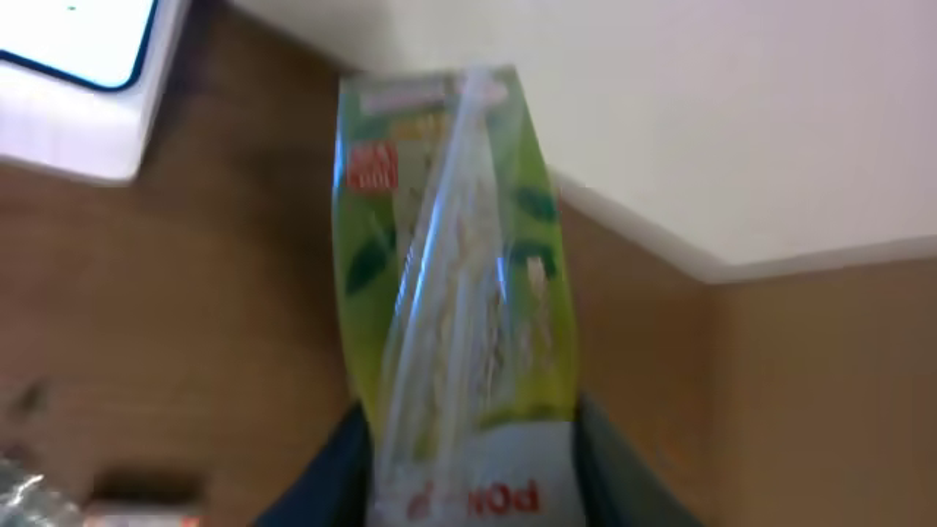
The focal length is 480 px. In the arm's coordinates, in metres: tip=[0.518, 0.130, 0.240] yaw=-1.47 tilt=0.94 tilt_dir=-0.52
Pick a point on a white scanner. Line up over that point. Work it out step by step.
White scanner: at (66, 66)
Going straight down, the gripper lands at: (207, 408)
Gap right in the image ~ -0.093 m
Gap up in the image ~ 0.148 m
Image right, in the arm's axes = (cos(yaw), sin(yaw)) = (cos(-1.47), sin(-1.47)) = (0.101, -0.995)
Image up, in the arm's axes = (-sin(yaw), cos(yaw)) = (0.995, 0.101)
Move = gap right * image right + gap up * image up = -0.093 * (0.101, -0.995) + 0.148 * (0.995, 0.101) = (0.138, 0.107) m
New position = tip + move = (0.518, 0.130) + (0.138, 0.107) = (0.656, 0.237) m
Length of the move = sqrt(0.138**2 + 0.107**2) = 0.175 m
Lined up before the move (within 0.02 m)? 0.175 >= 0.02, so no
